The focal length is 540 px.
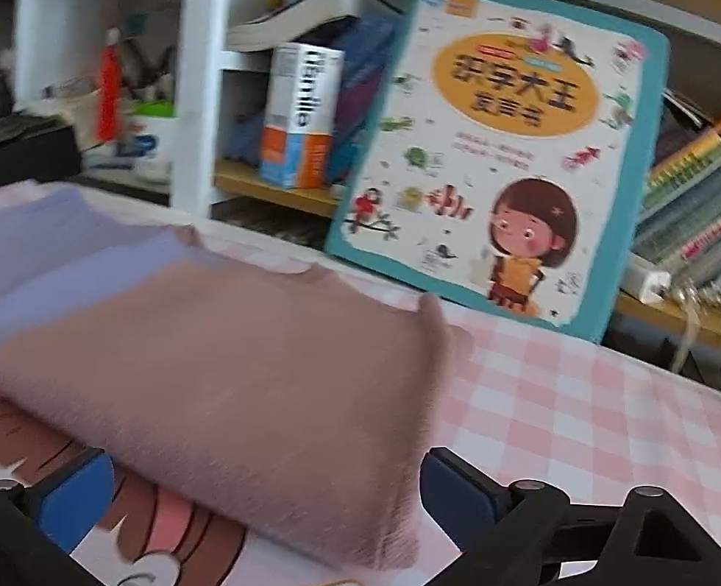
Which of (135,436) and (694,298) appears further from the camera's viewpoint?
(694,298)

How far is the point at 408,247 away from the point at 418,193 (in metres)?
0.046

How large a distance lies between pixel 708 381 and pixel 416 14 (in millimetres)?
418

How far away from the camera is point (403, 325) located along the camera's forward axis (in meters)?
0.323

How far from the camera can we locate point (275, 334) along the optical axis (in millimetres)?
283

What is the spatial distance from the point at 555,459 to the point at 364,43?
436 mm

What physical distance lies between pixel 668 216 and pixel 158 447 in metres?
0.472

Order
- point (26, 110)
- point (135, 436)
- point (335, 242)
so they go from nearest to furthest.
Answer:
point (135, 436), point (335, 242), point (26, 110)

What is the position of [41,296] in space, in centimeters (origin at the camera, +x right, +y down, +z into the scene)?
(-17.0, 0.0, 26.0)

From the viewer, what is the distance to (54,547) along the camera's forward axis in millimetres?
61

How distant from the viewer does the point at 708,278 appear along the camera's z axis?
0.452m

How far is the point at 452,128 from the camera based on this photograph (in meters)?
0.451

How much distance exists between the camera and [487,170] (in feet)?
1.438

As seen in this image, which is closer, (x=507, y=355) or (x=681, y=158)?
(x=507, y=355)

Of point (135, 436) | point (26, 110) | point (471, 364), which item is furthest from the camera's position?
point (26, 110)

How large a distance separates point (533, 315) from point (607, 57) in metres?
0.229

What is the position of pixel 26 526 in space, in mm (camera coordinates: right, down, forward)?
(-47, 34, 64)

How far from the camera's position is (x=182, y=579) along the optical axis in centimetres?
15.6

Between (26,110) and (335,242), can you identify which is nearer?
(335,242)

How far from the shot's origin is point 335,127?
0.551 meters

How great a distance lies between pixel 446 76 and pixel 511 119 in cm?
7.0

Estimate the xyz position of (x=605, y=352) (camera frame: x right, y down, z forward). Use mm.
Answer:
(191, 42, 393)

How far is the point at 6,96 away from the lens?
520 millimetres
